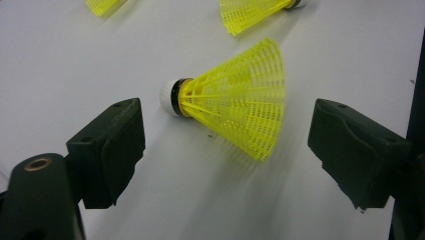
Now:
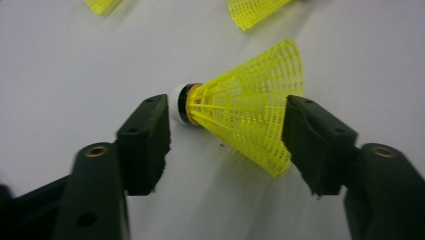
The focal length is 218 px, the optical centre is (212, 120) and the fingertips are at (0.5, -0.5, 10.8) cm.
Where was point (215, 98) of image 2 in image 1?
[205, 91]
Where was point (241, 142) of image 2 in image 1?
[228, 133]
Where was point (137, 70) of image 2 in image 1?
[134, 68]
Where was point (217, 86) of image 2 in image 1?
[206, 80]
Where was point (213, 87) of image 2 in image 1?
[202, 81]
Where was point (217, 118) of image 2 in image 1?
[206, 110]
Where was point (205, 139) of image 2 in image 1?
[196, 130]
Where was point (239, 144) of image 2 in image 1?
[227, 135]
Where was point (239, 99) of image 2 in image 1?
[225, 93]
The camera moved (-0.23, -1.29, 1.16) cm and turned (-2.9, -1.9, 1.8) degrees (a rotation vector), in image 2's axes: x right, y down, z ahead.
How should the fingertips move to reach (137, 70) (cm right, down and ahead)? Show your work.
Same point in image 1: (134, 68)
Lens distortion: small
With the camera's turn undone = (134, 68) rotated by (2.9, 1.9, -1.8) degrees = (139, 59)
Disparity in y = 59 − 70 = -11 px
Pixels from centre = 59 − 120 = -61 px
Depth = (focal length × move down − pixels from centre × move ahead) ÷ disparity = (218 × (-1.29) − (-61) × 1.16) ÷ (-11) = (-281.22 − (-70.76)) ÷ (-11) = -210.46 ÷ (-11) = 19.1 cm
Right of the camera = (x − centre x) × depth ÷ focal length = (137 − 212) × 19.1 ÷ 218 = -6.6 cm
Down from the camera = (y − centre y) × depth ÷ focal length = (70 − 120) × 19.1 ÷ 218 = -4.4 cm
Offset = (right, down, depth) − fingertips = (-6.6, -4.4, 19.1) − (0.5, -0.5, 10.8) = (-7.1, -3.9, 8.3) cm
Is that point where the fingertips would close? no
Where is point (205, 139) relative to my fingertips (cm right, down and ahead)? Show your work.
Same point in image 1: (196, 130)
Lens distortion: small
With the camera's turn undone = (196, 130) rotated by (2.9, 1.9, -1.8) degrees = (203, 119)
Disparity in y = 119 − 139 = -20 px
Pixels from centre = 119 − 120 = -1 px
Depth = (focal length × move down − pixels from centre × move ahead) ÷ disparity = (218 × (-1.29) − (-1) × 1.16) ÷ (-20) = (-281.22 − (-1.16)) ÷ (-20) = -280.06 ÷ (-20) = 14.0 cm
Right of the camera = (x − centre x) × depth ÷ focal length = (205 − 212) × 14.0 ÷ 218 = -0.4 cm
Down from the camera = (y − centre y) × depth ÷ focal length = (139 − 120) × 14.0 ÷ 218 = 1.2 cm
Offset = (right, down, depth) − fingertips = (-0.4, 1.2, 14.0) − (0.5, -0.5, 10.8) = (-0.9, 1.7, 3.2) cm
Is that point where the fingertips would close? no
